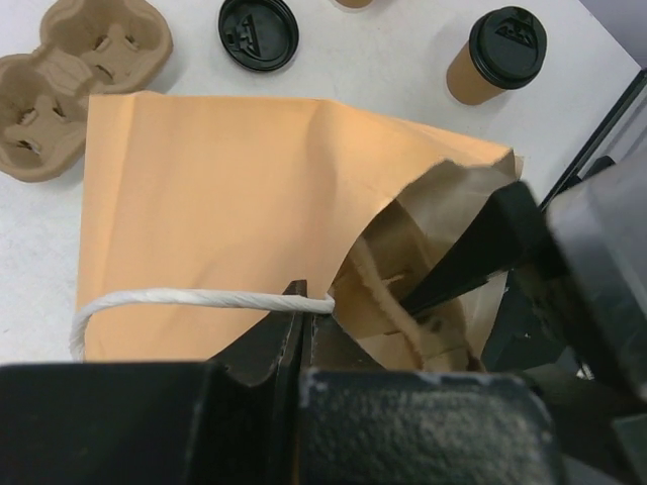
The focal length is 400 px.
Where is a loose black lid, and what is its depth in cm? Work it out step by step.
Position in the image: (258, 21)
Edge pixels: (219, 35), (298, 35)
Size in pixels = 298 - 219 = 79 px
Real size ~ 9.0 cm
Distance = focal length * real size / size in pixels = 400 * 9.0 / 79 = 45.6 cm
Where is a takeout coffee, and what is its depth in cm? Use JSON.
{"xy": [494, 60], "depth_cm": 42.2}
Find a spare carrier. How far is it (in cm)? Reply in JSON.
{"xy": [70, 52], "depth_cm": 39.2}
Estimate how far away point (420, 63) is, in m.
0.515
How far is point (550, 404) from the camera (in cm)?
13.0
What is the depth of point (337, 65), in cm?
49.1
